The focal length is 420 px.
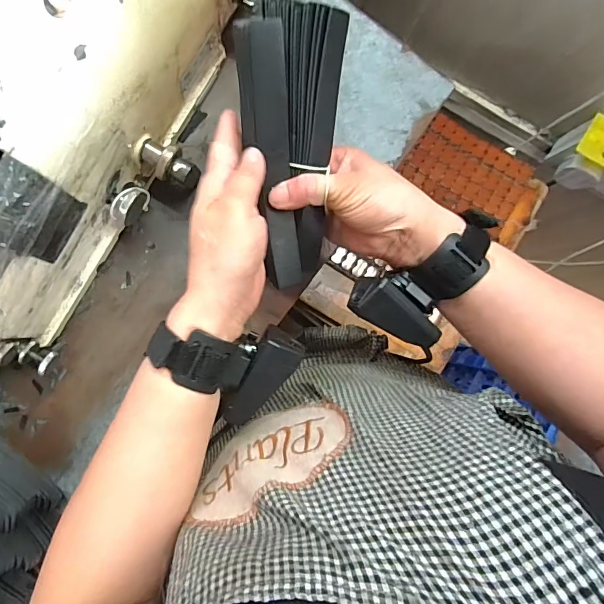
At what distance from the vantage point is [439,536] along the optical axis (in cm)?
18.2

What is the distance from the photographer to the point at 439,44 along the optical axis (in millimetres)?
693

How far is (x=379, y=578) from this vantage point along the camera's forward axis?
0.171 m

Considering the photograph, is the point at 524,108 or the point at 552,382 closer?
the point at 552,382

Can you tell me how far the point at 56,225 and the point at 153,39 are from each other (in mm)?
163

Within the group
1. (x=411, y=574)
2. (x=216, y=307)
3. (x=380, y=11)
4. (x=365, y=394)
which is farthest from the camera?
(x=380, y=11)

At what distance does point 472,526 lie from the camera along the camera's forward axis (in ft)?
0.596

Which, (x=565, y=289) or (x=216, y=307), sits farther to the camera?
(x=565, y=289)

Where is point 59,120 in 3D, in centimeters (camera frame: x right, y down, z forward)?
(-17.6, -13.1, 27.9)

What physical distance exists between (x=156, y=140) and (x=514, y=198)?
515 millimetres

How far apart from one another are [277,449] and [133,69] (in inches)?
11.72

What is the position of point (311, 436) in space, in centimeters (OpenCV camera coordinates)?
(0.3, 8.4, 27.0)

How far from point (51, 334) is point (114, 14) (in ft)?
0.915

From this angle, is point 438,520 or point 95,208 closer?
point 438,520

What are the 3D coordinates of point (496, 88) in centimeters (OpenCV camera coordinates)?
(29.4, -33.6, 72.3)

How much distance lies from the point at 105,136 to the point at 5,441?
0.297 m

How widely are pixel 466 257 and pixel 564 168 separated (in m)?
0.526

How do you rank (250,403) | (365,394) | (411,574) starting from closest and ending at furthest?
(411,574) → (250,403) → (365,394)

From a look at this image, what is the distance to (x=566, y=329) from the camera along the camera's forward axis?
0.304 metres

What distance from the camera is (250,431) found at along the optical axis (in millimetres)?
305

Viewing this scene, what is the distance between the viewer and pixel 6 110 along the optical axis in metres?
0.266

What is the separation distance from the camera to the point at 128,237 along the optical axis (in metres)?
0.409

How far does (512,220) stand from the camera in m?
0.671
